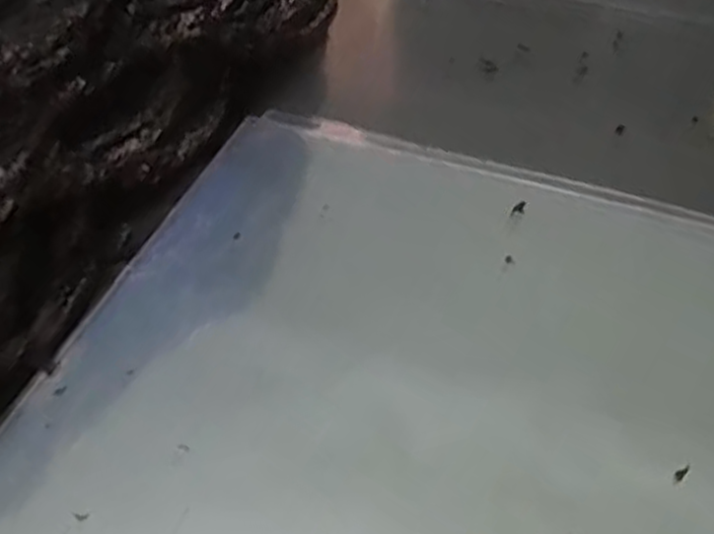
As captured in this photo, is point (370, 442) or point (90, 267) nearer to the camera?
point (370, 442)

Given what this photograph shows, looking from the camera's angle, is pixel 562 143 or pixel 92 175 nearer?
pixel 92 175

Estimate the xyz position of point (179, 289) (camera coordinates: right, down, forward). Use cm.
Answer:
(-16.0, 2.0, 71.5)

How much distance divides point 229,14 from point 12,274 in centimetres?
32.7

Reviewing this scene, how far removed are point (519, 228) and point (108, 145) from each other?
304 millimetres

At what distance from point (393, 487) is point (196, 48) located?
40.0 cm

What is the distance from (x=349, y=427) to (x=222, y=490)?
0.08 meters

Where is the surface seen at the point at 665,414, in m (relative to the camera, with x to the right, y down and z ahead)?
(0.190, 0.091, 0.481)

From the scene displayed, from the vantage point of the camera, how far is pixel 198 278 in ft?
2.41

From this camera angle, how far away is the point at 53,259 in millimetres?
522

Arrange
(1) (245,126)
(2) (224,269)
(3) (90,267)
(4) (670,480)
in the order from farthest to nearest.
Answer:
(2) (224,269), (1) (245,126), (3) (90,267), (4) (670,480)

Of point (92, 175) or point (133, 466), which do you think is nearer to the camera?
point (133, 466)

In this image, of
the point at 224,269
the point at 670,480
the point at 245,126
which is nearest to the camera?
the point at 670,480

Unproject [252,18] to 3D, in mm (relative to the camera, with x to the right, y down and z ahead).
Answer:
(-95, -228, 714)

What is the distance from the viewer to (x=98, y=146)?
0.56m

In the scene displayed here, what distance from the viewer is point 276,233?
800 millimetres

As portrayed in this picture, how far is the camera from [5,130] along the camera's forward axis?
19.38 inches

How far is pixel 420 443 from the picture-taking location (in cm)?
47.5

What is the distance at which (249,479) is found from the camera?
1.512 ft

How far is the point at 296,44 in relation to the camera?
821mm

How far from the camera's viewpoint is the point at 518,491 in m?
0.45

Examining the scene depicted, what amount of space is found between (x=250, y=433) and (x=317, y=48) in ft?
1.64

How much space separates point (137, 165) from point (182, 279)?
5.09 inches
